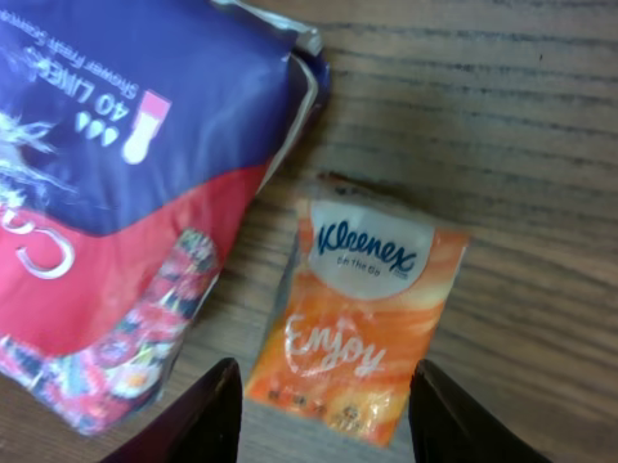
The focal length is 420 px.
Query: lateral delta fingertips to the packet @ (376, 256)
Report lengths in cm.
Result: 1.5 to the right
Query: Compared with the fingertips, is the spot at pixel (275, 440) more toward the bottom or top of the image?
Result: bottom
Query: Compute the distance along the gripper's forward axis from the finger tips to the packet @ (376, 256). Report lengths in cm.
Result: 3.1
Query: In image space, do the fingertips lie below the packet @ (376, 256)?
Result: yes
